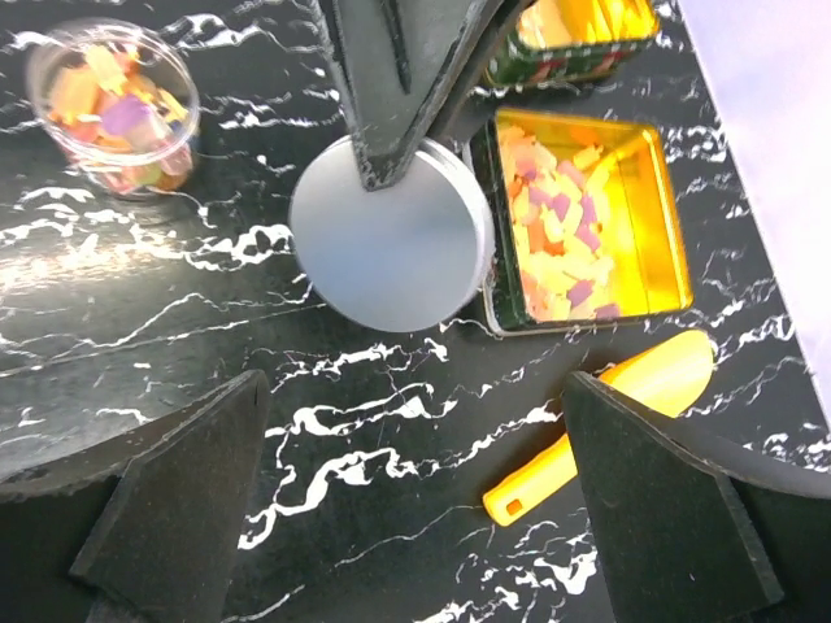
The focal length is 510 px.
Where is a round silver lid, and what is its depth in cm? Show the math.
Pixel: (396, 256)
Edges: (293, 233), (492, 236)
Size in pixels = √((492 - 293)² + (236 - 233)²) = 199 px
Physical size ≈ 8.6 cm
Depth = focal length × physical size / size in pixels = 510 × 8.6 / 199 = 22.0 cm
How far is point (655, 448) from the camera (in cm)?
9.1
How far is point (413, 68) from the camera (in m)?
0.168
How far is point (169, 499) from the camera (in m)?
0.091
